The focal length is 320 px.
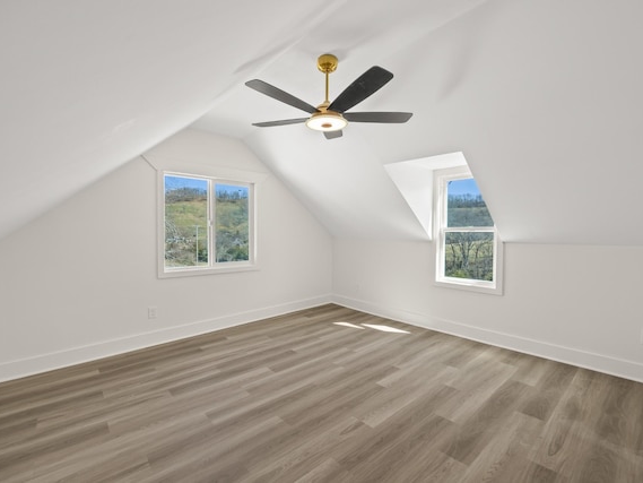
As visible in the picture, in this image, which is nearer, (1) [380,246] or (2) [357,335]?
(2) [357,335]

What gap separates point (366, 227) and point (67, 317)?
367 cm

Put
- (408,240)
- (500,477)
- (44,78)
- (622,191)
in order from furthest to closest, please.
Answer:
1. (408,240)
2. (622,191)
3. (500,477)
4. (44,78)

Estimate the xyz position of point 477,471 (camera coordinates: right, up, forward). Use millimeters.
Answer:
(858, -1262, 1753)

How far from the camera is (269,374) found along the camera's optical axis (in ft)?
9.40

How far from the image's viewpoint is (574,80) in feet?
6.69

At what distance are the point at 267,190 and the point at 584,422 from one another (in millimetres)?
4082

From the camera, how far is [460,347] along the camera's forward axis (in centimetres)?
352

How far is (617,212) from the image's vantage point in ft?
8.72

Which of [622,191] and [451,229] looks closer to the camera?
[622,191]

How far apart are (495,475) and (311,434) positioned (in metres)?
1.05

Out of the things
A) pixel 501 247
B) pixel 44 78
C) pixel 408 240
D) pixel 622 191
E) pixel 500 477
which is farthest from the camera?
pixel 408 240

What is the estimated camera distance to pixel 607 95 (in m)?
2.02

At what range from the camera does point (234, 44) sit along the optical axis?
1.26 m

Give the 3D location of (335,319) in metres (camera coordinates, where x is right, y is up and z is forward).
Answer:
(0.20, -1.12, 4.58)

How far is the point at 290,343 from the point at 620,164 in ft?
10.9

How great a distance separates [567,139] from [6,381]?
16.1 feet

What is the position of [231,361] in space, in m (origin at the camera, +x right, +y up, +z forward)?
(-0.89, -1.18, 3.14)

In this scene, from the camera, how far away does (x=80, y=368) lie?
295 centimetres

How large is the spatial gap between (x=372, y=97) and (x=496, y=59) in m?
1.00

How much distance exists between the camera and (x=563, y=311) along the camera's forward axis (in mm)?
3184

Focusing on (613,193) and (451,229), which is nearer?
(613,193)

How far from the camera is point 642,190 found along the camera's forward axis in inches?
95.5
